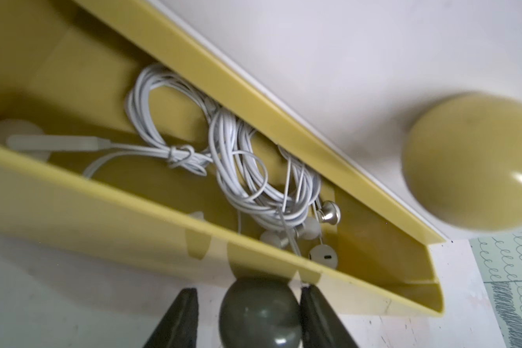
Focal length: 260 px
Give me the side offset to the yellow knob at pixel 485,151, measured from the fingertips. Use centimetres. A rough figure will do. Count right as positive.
+4
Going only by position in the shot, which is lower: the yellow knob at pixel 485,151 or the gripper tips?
the gripper tips
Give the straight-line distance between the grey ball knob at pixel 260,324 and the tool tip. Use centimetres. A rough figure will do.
2
